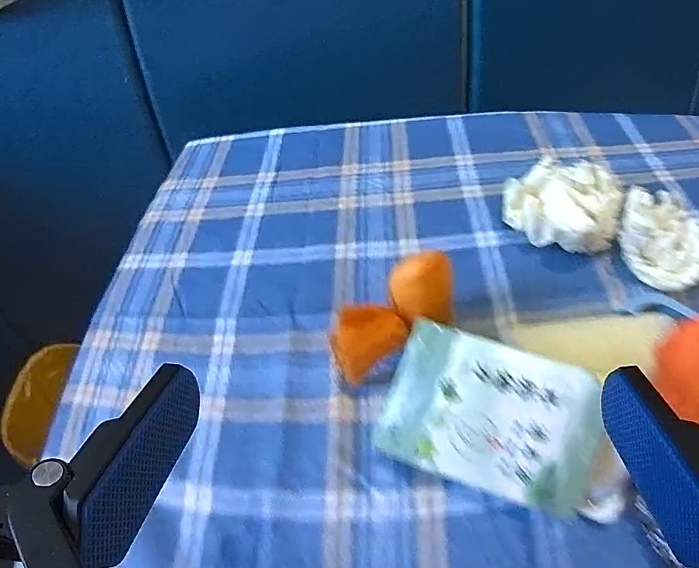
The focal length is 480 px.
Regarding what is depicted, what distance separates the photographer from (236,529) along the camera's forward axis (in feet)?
0.618

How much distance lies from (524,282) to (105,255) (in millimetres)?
559

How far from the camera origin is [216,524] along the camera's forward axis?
0.625ft

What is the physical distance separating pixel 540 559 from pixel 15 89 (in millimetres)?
611

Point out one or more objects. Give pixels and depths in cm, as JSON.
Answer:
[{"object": "green packet", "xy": [486, 426], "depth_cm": 16.9}]

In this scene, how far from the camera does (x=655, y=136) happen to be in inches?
13.12

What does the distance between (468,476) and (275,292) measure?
157 mm

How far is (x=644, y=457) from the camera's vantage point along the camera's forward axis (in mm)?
81

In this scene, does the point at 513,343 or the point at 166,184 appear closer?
the point at 513,343

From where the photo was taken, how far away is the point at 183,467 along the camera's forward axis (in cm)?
21.1

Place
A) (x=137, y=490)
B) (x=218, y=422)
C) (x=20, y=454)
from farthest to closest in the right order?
(x=20, y=454)
(x=218, y=422)
(x=137, y=490)

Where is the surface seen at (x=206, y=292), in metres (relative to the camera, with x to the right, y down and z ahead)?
(-0.088, 0.006, 0.287)

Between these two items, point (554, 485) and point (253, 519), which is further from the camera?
point (253, 519)

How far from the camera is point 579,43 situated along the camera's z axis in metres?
0.536

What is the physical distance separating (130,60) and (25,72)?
0.131m

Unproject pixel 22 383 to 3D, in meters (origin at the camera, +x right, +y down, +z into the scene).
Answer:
(-0.554, 0.183, 0.661)

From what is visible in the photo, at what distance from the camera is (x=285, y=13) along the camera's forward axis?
44.7 centimetres

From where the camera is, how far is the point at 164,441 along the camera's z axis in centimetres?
9.5
